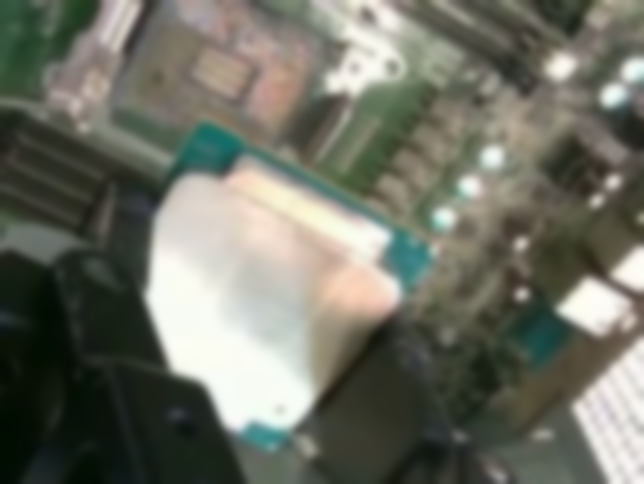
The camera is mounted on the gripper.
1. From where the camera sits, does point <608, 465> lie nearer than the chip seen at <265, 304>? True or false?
False
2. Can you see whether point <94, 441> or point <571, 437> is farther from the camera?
point <571, 437>
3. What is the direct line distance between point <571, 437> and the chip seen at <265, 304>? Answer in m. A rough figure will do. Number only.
0.21
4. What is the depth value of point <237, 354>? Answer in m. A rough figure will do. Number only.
0.15
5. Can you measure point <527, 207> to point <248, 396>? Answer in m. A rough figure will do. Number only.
0.20
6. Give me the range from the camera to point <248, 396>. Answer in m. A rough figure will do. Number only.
0.15
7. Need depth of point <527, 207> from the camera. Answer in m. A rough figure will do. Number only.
0.32
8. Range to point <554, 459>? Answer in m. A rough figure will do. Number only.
0.31
